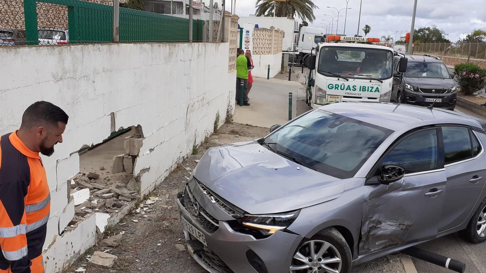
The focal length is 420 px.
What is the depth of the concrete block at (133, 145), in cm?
559.4
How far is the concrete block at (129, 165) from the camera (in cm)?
562.5
